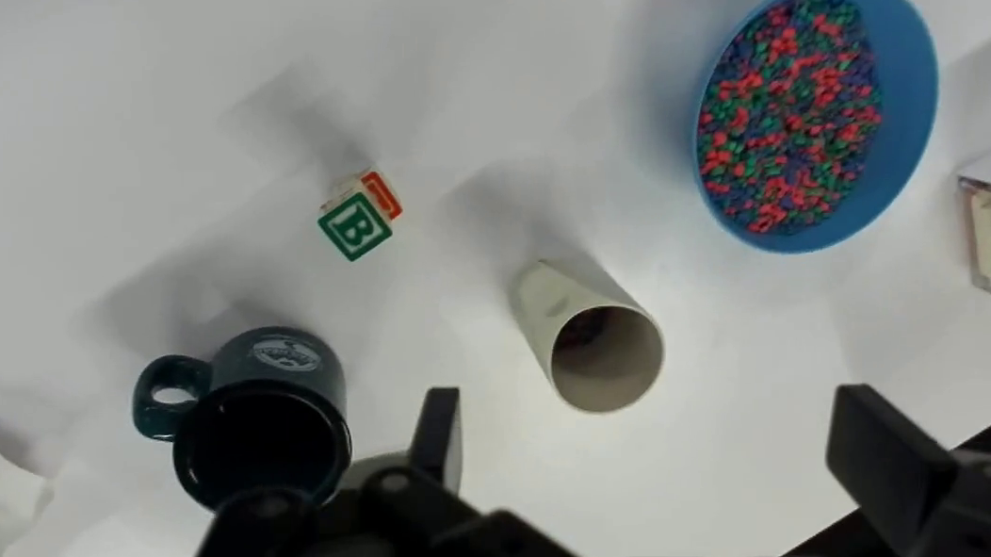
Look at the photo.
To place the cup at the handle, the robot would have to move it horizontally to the left in the image.
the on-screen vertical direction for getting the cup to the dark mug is down
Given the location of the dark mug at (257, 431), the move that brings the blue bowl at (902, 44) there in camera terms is 43.3 cm to the left, 25.9 cm down and 1.3 cm forward.
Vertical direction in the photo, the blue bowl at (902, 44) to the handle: down.
